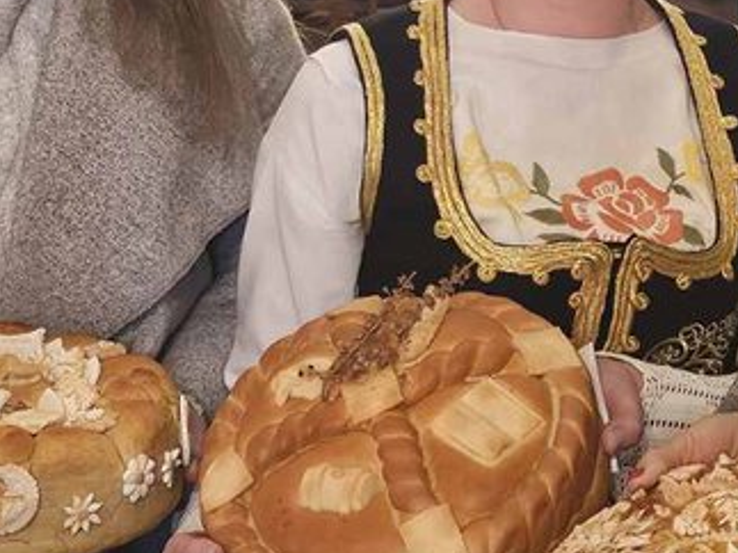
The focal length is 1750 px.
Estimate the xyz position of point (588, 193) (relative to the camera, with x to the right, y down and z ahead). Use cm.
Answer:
(21, -8, 164)

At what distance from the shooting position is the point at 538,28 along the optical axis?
167 cm

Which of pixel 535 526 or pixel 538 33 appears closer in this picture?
pixel 535 526

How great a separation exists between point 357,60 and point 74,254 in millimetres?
352

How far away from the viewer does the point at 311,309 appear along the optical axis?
5.48 feet

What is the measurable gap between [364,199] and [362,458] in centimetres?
40

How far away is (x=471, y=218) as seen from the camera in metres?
1.62

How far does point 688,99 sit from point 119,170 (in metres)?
0.57

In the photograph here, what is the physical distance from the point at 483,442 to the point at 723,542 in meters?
0.20

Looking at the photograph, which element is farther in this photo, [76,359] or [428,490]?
[76,359]

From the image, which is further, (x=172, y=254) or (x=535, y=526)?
(x=172, y=254)

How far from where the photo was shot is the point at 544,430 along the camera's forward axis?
131 cm

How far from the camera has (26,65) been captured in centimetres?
181

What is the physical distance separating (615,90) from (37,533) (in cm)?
66

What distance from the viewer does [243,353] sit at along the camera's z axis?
1.73 m

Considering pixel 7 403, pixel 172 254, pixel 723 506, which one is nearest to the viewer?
pixel 723 506

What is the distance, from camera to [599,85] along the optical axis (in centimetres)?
166

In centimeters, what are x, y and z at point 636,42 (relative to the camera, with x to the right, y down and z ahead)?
(26, -23, 168)

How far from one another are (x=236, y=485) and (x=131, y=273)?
47cm

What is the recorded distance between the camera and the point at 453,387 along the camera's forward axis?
1.33m

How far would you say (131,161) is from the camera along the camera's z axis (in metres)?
1.79

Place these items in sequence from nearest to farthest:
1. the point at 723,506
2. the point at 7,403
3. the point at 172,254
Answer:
the point at 723,506 < the point at 7,403 < the point at 172,254

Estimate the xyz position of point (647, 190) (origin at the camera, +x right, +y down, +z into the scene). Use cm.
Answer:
(26, -8, 164)
